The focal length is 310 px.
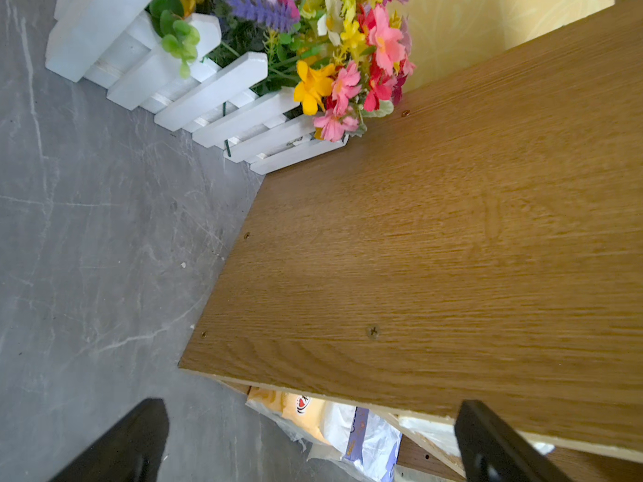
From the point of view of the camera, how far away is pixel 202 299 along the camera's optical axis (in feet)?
0.889

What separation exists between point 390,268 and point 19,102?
24.7 centimetres

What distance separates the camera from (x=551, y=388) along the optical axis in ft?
0.397

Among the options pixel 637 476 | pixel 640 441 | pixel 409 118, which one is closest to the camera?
pixel 640 441

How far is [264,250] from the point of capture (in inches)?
10.83

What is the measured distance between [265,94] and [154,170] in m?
0.108

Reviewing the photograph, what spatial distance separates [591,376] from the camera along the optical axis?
0.386ft

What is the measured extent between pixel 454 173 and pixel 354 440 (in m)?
0.268

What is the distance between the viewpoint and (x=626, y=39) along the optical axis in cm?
19.9

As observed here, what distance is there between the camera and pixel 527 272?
5.89 inches

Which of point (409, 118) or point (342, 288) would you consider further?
point (409, 118)

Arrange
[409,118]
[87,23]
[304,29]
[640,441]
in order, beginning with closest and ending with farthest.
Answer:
[640,441] < [87,23] < [304,29] < [409,118]

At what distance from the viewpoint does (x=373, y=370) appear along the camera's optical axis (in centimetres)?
16.0

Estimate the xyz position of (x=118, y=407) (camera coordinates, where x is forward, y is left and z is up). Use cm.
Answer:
(20.6, 14.1, -10.8)

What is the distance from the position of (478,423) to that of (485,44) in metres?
0.532

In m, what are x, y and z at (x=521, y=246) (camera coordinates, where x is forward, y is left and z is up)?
(0.158, -0.098, -0.003)

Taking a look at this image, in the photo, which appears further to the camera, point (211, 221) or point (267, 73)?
point (211, 221)

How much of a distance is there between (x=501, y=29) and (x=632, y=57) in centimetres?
32.6

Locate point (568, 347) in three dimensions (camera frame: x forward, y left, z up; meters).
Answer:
(0.125, -0.096, -0.039)

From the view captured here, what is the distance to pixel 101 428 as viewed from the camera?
0.645ft

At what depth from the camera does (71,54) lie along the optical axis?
0.183m

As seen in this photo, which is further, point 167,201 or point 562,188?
point 167,201

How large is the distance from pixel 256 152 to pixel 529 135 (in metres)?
0.224
